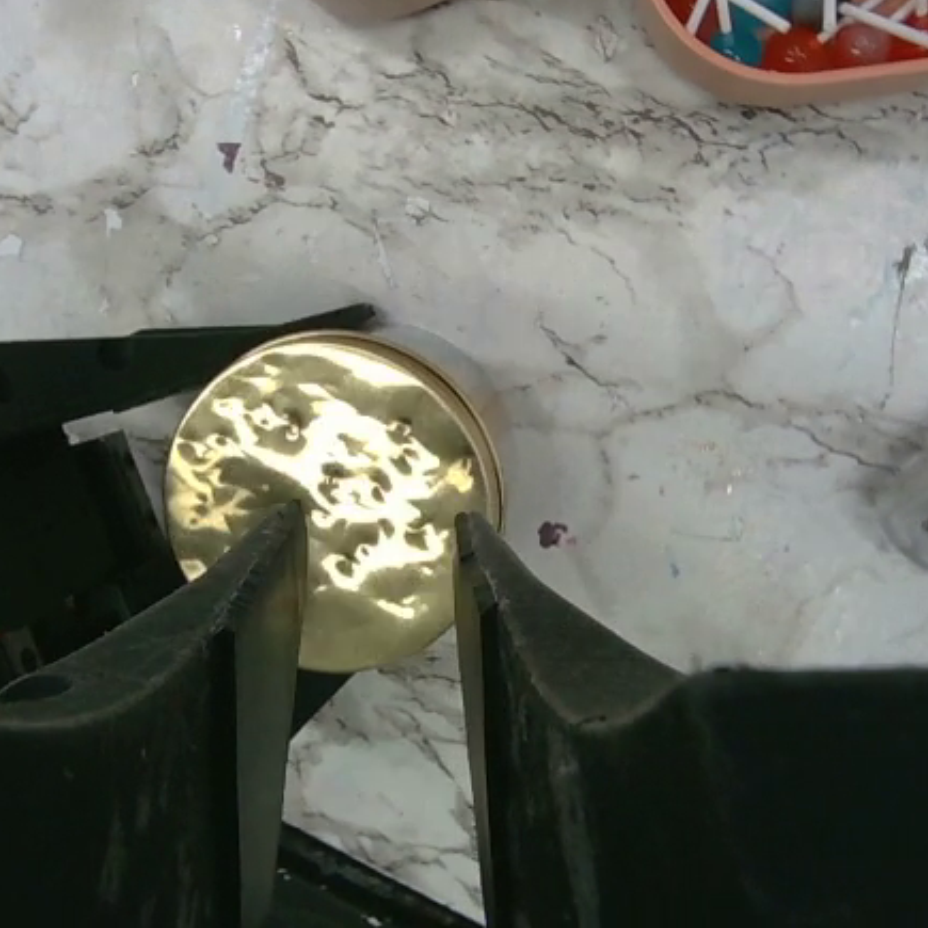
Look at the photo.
Prompt: Along the direction of approach, how far does the round gold metal lid lie ahead of the tips?
Response: Something like 1.7 inches.

Prompt: side-to-side offset of the round gold metal lid from fingertips
Response: That's 0.5 inches left.

